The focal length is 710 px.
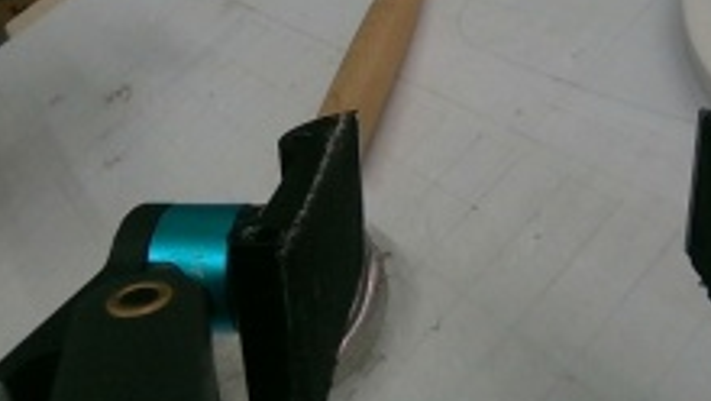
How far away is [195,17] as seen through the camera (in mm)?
402

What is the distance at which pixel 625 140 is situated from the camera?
0.206m

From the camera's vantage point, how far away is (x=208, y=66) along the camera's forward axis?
359 millimetres

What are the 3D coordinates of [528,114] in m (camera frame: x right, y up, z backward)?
(0.059, 0.029, -0.233)

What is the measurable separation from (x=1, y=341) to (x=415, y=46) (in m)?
0.196

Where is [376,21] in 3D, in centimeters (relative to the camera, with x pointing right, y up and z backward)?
(0.9, 7.3, -28.3)

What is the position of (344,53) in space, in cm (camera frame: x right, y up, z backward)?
(-0.4, 6.5, -31.0)

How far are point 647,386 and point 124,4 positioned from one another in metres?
0.405

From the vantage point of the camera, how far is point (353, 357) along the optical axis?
0.657 ft

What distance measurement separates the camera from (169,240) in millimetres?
84

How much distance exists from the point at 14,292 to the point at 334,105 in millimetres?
156

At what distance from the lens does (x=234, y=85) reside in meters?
0.335

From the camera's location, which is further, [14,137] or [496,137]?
[14,137]

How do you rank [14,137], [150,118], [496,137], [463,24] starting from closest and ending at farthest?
[496,137], [463,24], [150,118], [14,137]

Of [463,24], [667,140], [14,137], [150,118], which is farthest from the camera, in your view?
[14,137]

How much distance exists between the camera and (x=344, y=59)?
278 millimetres

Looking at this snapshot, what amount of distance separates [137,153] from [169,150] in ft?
0.063

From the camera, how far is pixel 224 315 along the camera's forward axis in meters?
0.078

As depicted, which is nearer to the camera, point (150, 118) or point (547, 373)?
point (547, 373)

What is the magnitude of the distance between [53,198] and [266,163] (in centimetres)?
12.0

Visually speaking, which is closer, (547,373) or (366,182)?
(547,373)

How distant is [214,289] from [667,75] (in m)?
0.184

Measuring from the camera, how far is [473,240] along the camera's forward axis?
0.212m
